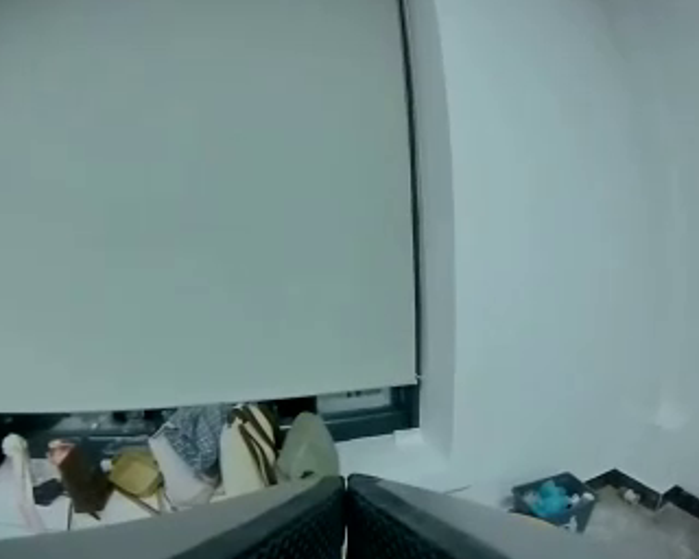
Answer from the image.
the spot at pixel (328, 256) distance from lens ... 107 cm
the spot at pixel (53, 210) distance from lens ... 85 cm
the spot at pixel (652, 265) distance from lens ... 116 cm
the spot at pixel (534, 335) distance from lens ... 100 cm
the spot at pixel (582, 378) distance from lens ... 105 cm
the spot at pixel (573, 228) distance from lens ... 104 cm
